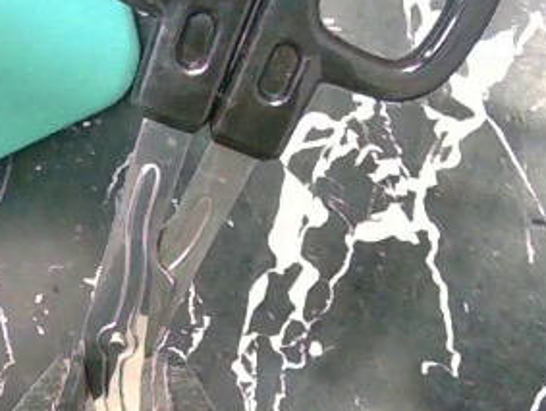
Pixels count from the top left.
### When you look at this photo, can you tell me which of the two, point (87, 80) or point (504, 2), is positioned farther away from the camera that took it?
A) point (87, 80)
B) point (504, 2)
A

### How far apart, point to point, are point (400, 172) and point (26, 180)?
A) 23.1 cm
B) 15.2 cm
B

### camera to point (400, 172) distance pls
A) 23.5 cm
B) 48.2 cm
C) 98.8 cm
A

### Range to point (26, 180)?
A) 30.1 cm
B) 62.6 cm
A

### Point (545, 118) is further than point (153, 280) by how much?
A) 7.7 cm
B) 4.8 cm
A

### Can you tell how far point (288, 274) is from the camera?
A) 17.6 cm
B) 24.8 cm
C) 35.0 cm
B

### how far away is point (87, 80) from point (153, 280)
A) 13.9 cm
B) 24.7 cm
A

